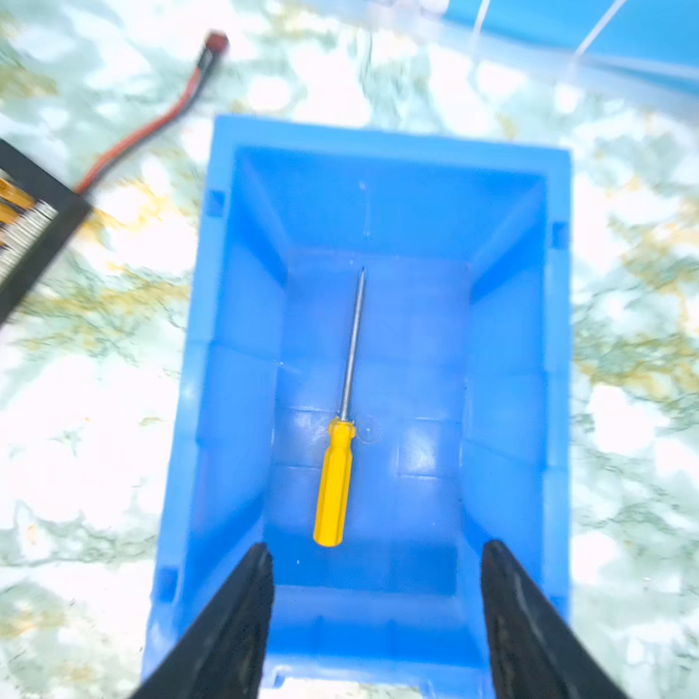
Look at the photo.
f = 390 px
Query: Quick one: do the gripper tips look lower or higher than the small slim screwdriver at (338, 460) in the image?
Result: The gripper tips are lower in the image.
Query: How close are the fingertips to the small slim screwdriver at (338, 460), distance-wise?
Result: My estimate: 143 millimeters.
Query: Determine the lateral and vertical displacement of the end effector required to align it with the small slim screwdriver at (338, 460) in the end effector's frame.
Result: It's 9 millimeters left and 76 millimeters down in the gripper's frame.
